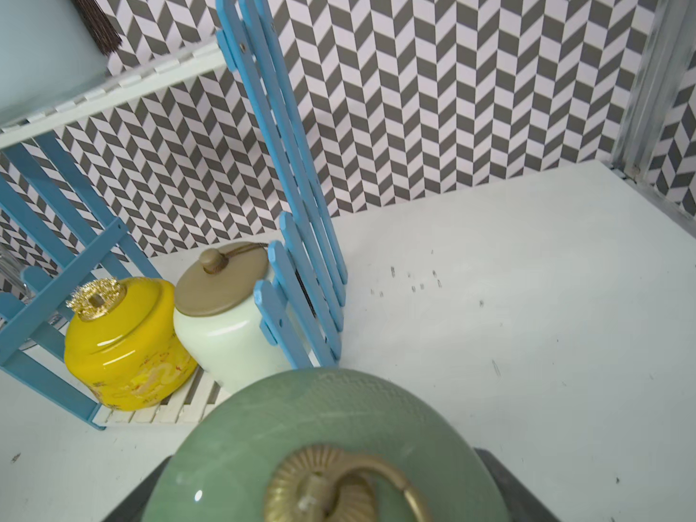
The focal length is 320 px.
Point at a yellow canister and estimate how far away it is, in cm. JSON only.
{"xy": [126, 355], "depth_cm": 31.0}
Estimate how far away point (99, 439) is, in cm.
36.1
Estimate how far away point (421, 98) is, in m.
0.446
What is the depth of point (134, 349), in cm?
31.3
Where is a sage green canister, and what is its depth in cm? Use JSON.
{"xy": [341, 408], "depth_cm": 7.1}
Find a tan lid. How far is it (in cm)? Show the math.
Pixel: (218, 282)
Edges: (214, 248), (228, 309)
Apparent size = √((228 - 214)² + (309 - 248)²) = 63 px
Real size ≈ 6.0 cm
Distance from the camera = focal length · real size / apparent size = 320 · 6.0 / 63 = 30.5 cm
